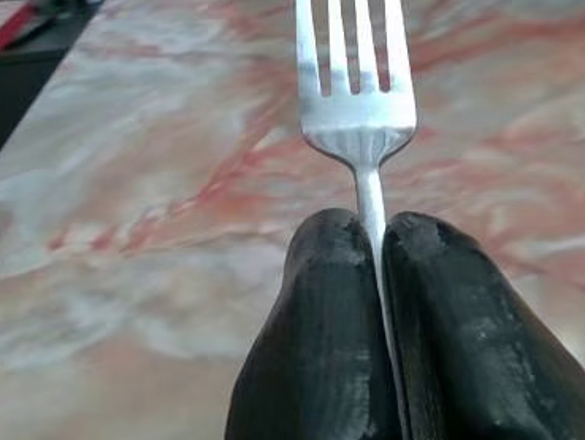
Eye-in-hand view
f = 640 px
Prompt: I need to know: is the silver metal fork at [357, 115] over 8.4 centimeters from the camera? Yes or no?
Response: Yes

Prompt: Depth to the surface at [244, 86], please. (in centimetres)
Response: 44.7 centimeters

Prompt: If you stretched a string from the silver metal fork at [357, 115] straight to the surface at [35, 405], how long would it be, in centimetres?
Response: 16.7 centimeters

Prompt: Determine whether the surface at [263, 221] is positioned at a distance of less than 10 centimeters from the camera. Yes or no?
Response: No

